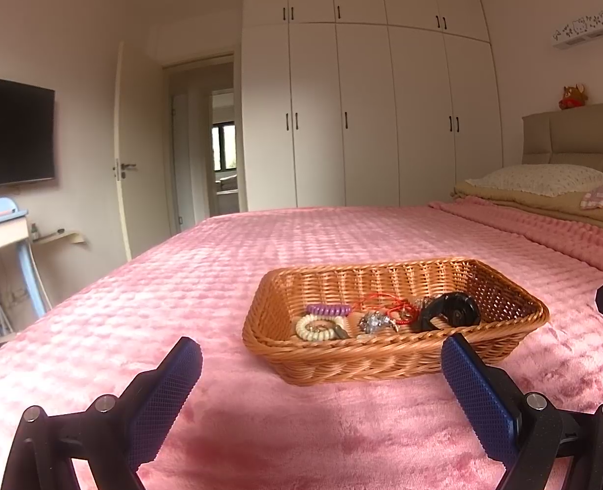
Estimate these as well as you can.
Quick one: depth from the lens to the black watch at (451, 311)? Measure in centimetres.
29.0 centimetres

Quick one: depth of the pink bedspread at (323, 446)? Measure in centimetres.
17.7 centimetres

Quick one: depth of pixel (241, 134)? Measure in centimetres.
208.4 centimetres

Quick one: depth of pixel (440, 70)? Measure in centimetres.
191.5 centimetres

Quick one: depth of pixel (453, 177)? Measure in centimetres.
211.4 centimetres

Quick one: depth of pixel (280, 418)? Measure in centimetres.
20.8 centimetres

